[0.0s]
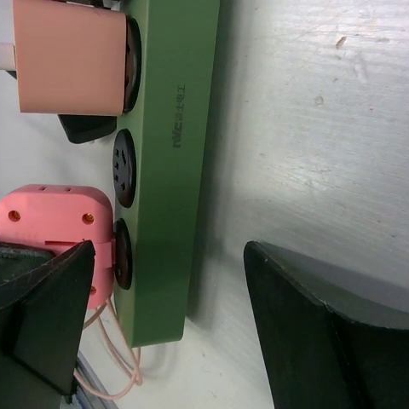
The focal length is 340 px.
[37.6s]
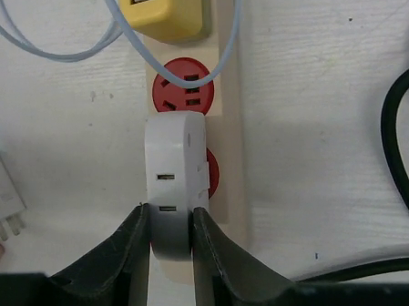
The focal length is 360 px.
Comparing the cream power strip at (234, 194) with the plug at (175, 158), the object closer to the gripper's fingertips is the plug.
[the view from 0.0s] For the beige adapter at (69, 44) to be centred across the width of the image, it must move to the right.
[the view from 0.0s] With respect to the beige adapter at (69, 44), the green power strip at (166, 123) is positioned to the right in the frame.
